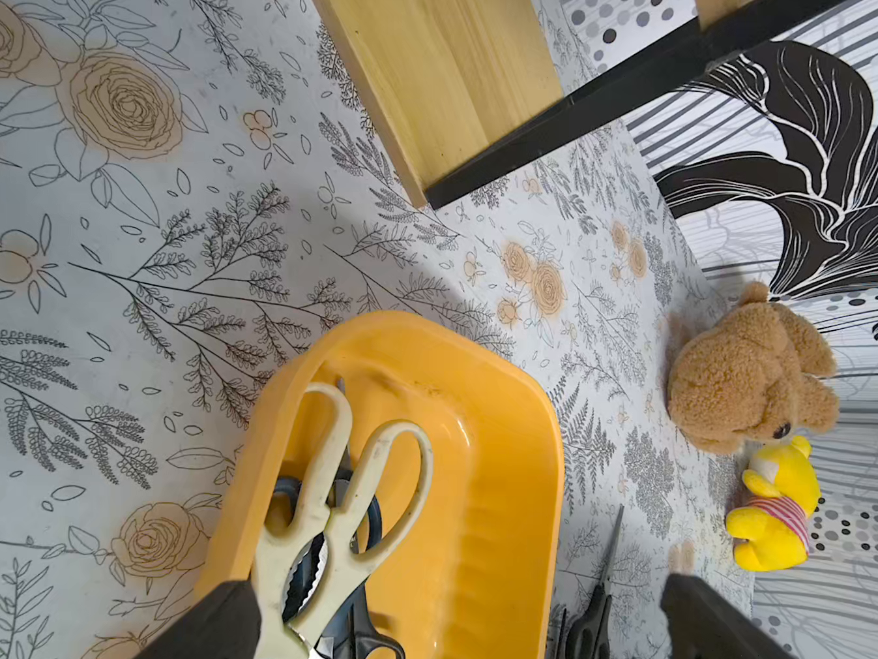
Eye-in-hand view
Would moving the gripper 2 in in its pointing direction leave it still before the orange storage box seen at 459,593?
yep
